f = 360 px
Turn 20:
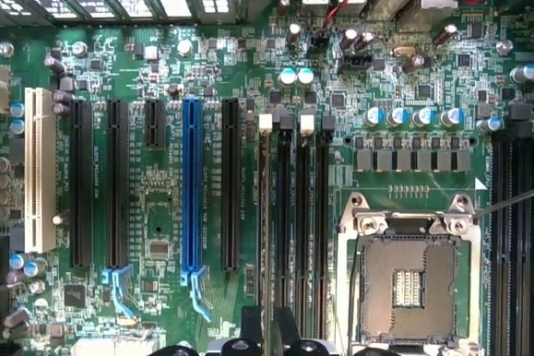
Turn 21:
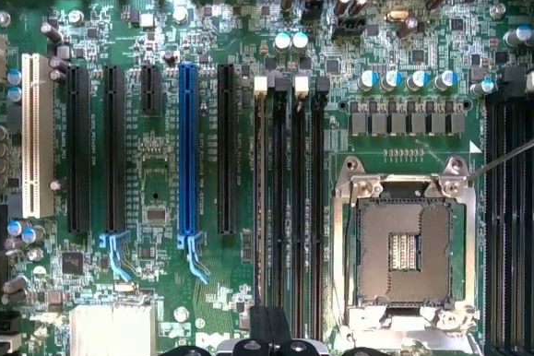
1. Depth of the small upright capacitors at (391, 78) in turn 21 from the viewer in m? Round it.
0.19
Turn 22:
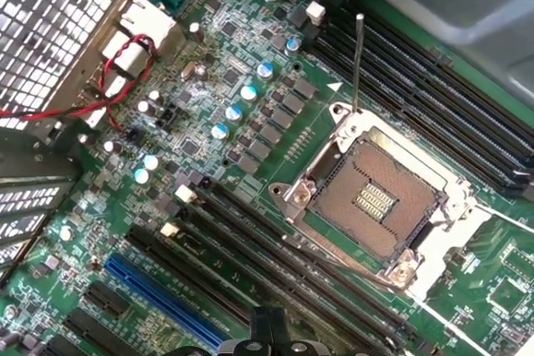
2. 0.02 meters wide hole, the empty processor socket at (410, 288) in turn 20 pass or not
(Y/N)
N
